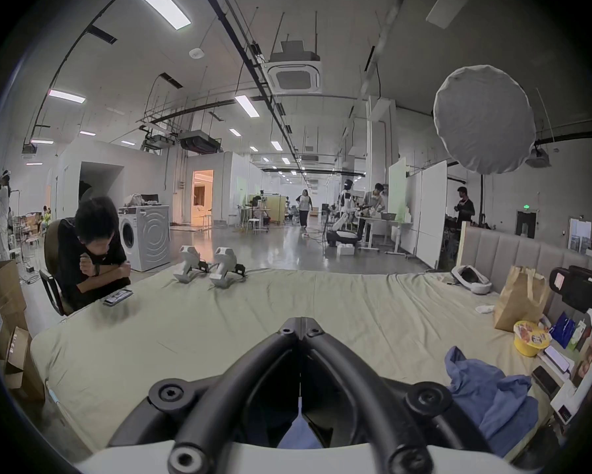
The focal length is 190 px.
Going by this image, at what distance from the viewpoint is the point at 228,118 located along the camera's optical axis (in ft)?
19.493

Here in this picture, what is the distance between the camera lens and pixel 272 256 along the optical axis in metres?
3.403

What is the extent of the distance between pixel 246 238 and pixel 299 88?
3.792m

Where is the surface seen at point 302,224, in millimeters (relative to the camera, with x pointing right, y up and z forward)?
(236, 445, 6704)

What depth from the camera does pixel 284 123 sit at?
21.427ft

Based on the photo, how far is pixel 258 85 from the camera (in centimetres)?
317.5

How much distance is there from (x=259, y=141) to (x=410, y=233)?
6708 mm

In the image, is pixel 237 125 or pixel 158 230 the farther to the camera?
pixel 237 125

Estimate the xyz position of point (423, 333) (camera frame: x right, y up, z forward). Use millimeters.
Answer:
(418, -317, 466)

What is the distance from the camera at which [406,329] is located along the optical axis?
50.2 cm

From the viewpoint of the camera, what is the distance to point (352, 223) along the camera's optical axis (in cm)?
424.8

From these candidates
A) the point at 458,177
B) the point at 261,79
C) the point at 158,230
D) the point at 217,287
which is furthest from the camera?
the point at 458,177

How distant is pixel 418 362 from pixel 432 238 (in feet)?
9.691

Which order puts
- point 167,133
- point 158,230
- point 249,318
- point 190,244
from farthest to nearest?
point 167,133 → point 190,244 → point 158,230 → point 249,318

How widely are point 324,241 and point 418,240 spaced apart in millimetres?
2318

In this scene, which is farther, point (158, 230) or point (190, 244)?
point (190, 244)

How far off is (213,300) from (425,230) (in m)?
3.433

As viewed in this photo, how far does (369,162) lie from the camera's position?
18.206 feet

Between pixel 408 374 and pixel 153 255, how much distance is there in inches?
106.46

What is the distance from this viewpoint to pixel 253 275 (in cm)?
98.4

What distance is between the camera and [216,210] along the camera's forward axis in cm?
675.5

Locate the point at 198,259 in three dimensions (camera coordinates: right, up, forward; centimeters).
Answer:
(-53.1, -12.1, 92.7)

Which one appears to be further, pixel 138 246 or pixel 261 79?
pixel 261 79
